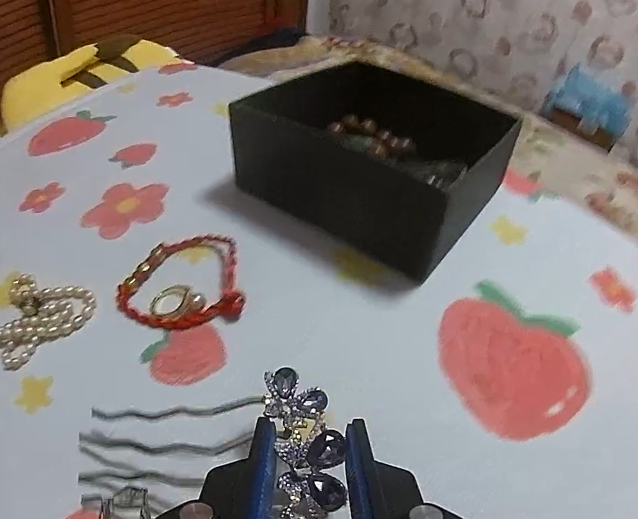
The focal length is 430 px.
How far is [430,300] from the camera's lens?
19.9 cm

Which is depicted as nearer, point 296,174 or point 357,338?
point 357,338

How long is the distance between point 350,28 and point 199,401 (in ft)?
7.778

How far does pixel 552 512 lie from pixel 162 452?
0.151 metres

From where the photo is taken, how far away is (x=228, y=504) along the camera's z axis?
7.6 centimetres

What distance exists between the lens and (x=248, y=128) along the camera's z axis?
22.0 centimetres

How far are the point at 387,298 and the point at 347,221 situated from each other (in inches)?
1.73

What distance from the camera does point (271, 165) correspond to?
225 millimetres

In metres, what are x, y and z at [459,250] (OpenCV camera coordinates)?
(0.077, -0.007, 0.228)

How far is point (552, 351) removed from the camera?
0.181 meters

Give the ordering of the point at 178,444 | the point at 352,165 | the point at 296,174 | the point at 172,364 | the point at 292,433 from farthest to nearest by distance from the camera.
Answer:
1. the point at 296,174
2. the point at 352,165
3. the point at 172,364
4. the point at 178,444
5. the point at 292,433

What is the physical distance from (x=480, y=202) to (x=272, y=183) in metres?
0.118

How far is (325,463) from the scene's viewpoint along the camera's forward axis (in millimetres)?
113

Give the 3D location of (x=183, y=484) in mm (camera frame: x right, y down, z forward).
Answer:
(-48, 77, 128)

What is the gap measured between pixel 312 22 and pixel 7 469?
98.30 inches

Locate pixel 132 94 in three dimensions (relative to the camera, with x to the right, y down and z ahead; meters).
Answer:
(-0.186, -0.174, 0.385)

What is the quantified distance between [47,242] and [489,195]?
0.270 m

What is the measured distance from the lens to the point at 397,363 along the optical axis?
17.2cm

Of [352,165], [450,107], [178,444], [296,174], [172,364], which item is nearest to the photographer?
[178,444]

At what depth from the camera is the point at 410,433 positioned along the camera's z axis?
0.149 meters

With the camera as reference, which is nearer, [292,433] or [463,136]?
[292,433]

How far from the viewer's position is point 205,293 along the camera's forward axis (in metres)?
0.194

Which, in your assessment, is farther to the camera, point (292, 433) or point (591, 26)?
point (591, 26)
